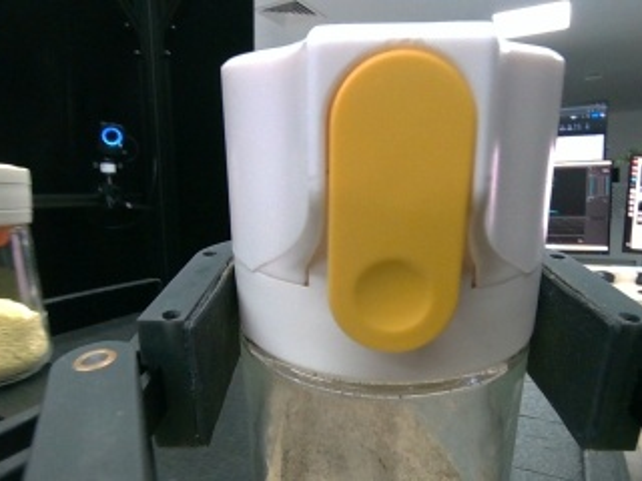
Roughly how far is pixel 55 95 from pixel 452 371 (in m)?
1.344

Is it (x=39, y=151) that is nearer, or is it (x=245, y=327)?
(x=245, y=327)

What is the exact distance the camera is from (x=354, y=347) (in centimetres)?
6.8

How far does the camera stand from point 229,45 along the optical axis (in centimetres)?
154.6

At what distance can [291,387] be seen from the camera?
0.075 meters

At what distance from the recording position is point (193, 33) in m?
1.376

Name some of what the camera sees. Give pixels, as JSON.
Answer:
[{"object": "glass jar", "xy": [384, 429]}]

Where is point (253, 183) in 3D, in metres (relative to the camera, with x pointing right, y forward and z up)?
(-0.010, 0.068, 0.009)

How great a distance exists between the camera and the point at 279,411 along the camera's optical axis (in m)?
0.078

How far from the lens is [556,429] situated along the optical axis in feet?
0.817

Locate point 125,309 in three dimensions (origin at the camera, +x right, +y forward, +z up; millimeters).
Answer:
(-176, 400, -63)

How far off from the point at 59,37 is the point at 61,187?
0.383 metres

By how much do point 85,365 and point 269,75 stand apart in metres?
0.051

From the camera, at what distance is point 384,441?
0.239ft

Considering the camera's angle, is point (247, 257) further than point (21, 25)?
No

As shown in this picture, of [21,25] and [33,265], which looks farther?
[21,25]

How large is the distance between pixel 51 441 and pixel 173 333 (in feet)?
0.068

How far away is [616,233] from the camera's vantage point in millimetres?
1625
